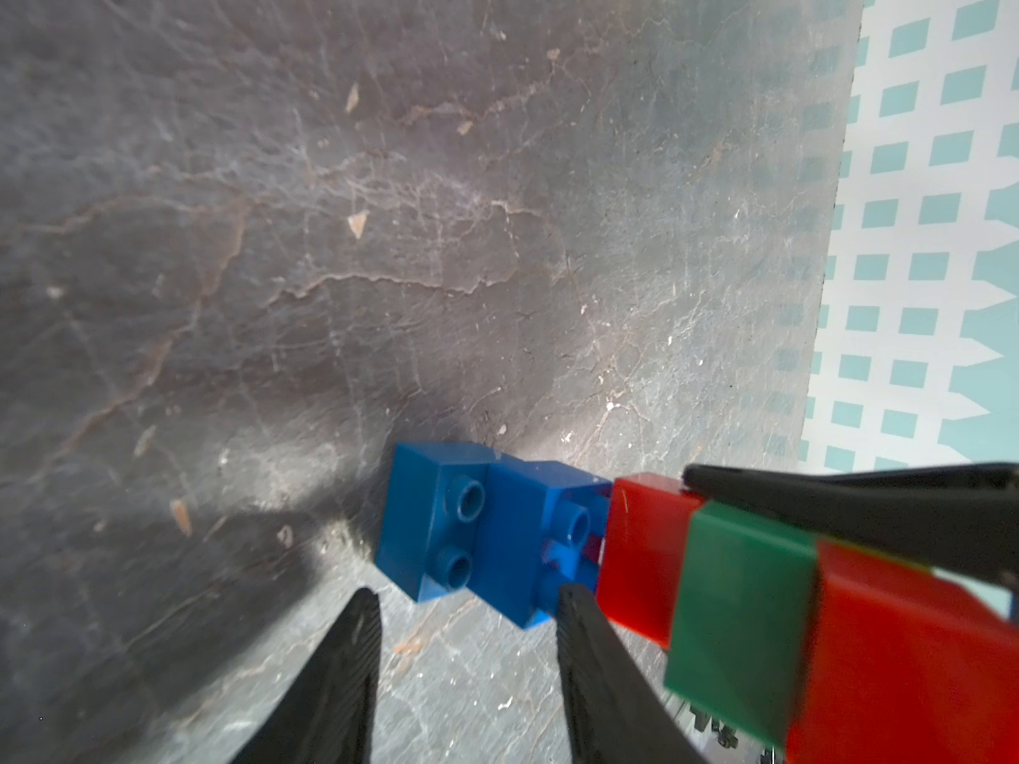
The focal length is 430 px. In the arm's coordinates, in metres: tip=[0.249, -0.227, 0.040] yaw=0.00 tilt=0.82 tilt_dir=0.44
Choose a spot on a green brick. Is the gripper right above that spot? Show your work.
Green brick: at (749, 558)
Where the gripper would land: (431, 588)
Error right in the image ≈ 0.031 m
Error up in the image ≈ 0.019 m
Image right, in the arm's axes = (cos(yaw), sin(yaw)) = (cos(0.00), sin(0.00)) = (1.000, 0.000)
Image up, in the arm's axes = (-sin(yaw), cos(yaw)) = (0.000, 1.000)
Move = error right × image right + error up × image up = 0.031 × (1.000, 0.000) + 0.019 × (0.000, 1.000) = (0.031, 0.019) m
Target = tip + move = (0.249, -0.227) + (0.031, 0.019) = (0.280, -0.208) m
Distance to move = √(0.031² + 0.019²) = 0.036 m
Lined up (within 0.02 m)? 0.036 ≥ 0.02, so no
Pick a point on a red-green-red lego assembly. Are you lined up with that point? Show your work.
Red-green-red lego assembly: at (835, 650)
Where the gripper would land: (431, 588)
Error right in the image ≈ 0.025 m
Error up in the image ≈ 0.012 m, after correcting for the viewing angle (in raw pixels, the point is below the landing spot)
Image right, in the arm's axes = (cos(yaw), sin(yaw)) = (cos(0.00), sin(0.00)) = (1.000, 0.000)
Image up, in the arm's axes = (-sin(yaw), cos(yaw)) = (0.000, 1.000)
Move = error right × image right + error up × image up = 0.025 × (1.000, 0.000) + 0.012 × (0.000, 1.000) = (0.025, 0.012) m
Target = tip + move = (0.249, -0.227) + (0.025, 0.012) = (0.274, -0.215) m
Distance to move = √(0.025² + 0.012²) = 0.028 m
Lined up (within 0.02 m)? 0.028 ≥ 0.02, so no
